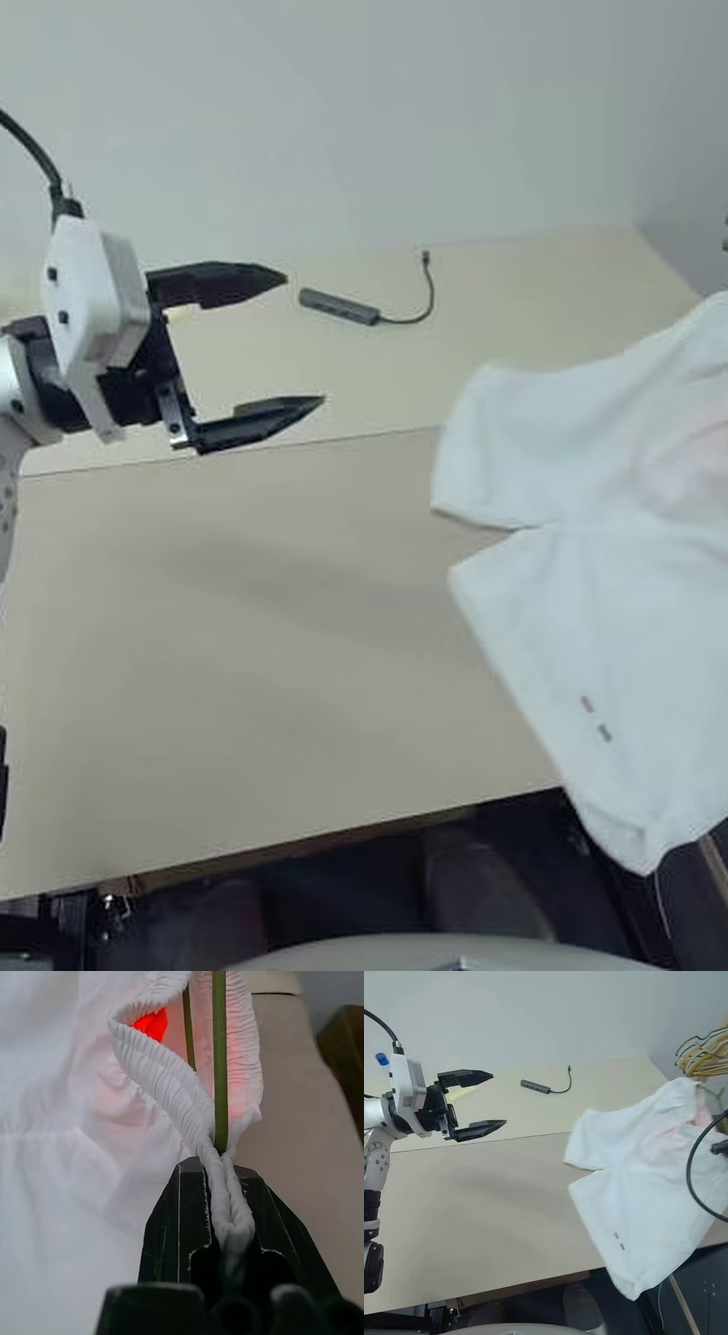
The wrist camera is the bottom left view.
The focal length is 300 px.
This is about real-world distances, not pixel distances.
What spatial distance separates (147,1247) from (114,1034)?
0.074 metres

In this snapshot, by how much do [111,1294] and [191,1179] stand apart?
31 millimetres

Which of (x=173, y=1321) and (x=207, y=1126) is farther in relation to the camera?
(x=207, y=1126)

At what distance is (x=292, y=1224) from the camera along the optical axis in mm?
64

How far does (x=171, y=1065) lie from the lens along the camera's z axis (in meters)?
0.100

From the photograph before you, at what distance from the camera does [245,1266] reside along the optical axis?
62mm

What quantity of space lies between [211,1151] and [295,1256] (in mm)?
33

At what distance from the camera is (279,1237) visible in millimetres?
60

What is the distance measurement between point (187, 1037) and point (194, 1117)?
6.2cm

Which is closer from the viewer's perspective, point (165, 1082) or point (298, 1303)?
point (298, 1303)

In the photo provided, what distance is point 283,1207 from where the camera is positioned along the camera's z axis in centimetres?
6.8

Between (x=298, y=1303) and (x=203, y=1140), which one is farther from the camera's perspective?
(x=203, y=1140)

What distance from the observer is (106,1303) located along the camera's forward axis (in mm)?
49

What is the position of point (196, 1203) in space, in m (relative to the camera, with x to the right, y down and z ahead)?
(0.003, 0.011, 0.065)

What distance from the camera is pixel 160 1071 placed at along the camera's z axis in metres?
0.101

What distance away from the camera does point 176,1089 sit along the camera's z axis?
3.84 inches

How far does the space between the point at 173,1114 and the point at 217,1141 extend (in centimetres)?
2.2

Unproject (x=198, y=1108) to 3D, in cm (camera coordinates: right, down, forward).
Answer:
(0.5, -1.3, 9.0)

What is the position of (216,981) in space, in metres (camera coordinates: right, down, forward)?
(0.009, -0.043, 0.074)

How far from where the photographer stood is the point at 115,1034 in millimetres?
101
